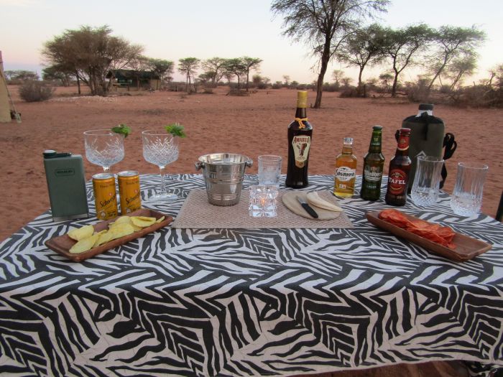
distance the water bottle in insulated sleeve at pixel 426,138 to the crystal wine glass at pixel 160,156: 0.829 metres
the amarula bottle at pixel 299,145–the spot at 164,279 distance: 0.618 metres
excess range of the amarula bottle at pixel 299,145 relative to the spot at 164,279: 0.412 metres
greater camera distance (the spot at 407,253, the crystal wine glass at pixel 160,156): the crystal wine glass at pixel 160,156
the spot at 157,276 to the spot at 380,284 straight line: 0.463 metres
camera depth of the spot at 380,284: 0.811 metres
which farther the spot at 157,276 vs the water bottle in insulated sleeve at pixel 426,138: the water bottle in insulated sleeve at pixel 426,138
